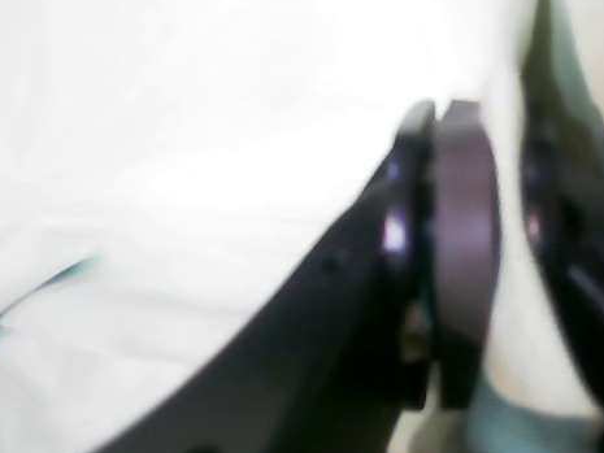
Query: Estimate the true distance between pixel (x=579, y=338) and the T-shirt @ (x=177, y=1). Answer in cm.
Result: 12.6 cm
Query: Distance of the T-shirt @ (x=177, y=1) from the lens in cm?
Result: Approximately 17.3 cm.
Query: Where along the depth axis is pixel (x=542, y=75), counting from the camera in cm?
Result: The camera is 11.9 cm from pixel (x=542, y=75).
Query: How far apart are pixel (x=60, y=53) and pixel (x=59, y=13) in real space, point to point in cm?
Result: Estimated: 1.0 cm.
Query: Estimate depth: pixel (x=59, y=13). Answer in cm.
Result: Roughly 19.8 cm.
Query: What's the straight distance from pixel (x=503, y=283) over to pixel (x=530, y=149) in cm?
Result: roughly 2.0 cm
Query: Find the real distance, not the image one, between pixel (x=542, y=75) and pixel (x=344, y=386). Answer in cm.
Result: It comes to 7.1 cm.
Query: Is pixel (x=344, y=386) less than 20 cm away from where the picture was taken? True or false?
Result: True
